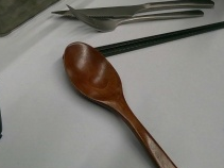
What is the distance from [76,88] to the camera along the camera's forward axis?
0.185 m

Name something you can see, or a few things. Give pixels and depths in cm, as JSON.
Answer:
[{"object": "wooden spoon", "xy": [106, 88], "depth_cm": 18.9}]

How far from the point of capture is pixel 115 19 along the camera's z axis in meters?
0.267

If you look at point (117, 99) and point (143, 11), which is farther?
point (143, 11)

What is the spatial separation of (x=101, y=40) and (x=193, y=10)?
0.483 ft

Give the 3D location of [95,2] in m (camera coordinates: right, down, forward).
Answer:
(-0.021, -0.105, 0.291)

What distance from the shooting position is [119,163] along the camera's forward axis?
160mm

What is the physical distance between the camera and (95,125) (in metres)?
0.175

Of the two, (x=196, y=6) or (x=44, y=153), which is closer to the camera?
(x=44, y=153)

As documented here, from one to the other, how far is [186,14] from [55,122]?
22.3 cm

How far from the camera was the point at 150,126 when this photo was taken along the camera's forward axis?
0.601ft

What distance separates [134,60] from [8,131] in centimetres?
13.3

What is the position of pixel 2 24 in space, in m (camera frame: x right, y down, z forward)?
(-0.106, -0.058, 0.211)

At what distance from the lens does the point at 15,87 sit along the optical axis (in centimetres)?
18.5

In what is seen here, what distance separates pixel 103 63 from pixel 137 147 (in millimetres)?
75

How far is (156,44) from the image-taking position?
9.94 inches

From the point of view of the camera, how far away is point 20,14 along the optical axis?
225 mm

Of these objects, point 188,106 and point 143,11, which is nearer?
point 188,106
